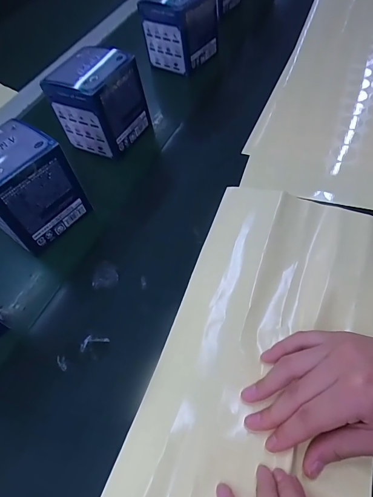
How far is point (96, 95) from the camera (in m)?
0.377
